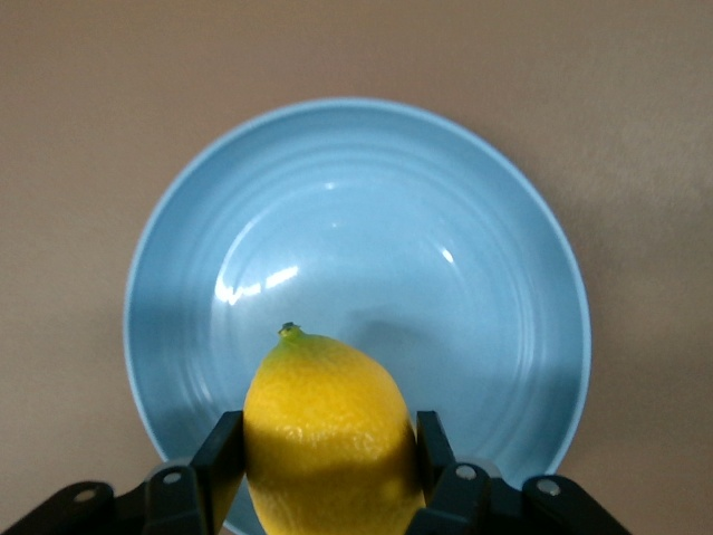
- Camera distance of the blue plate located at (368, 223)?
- Approx. 0.193 m.
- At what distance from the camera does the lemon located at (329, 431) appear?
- Approx. 0.129 m.
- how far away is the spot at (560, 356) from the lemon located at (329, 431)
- Approx. 0.097 m.
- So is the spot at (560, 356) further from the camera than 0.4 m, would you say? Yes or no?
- No.
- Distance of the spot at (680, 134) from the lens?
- Approx. 0.172 m.
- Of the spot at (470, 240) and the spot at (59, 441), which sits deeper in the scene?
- The spot at (59, 441).
